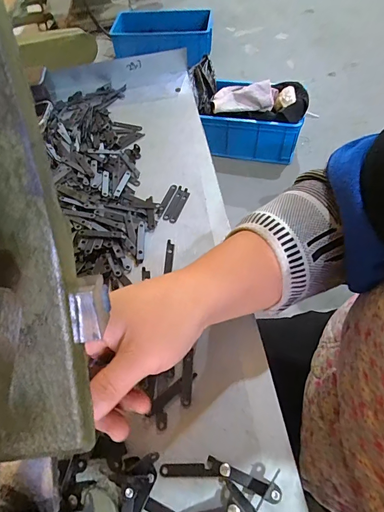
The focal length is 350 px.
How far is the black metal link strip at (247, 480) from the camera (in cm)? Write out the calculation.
Opposite edges: (207, 459), (282, 497)
True size ≈ 6.2 cm
Size in the image = √((282 − 207)² + (497 − 459)²) = 84 px
Distance = focal length × true size / size in the image = 350 × 6.2 / 84 = 25.8 cm
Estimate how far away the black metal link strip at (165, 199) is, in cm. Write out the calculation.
Opposite edges: (176, 185), (158, 216)
True size ≈ 4.5 cm
Size in the image = √((176 − 158)² + (216 − 185)²) = 36 px
Distance = focal length × true size / size in the image = 350 × 4.5 / 36 = 43.8 cm
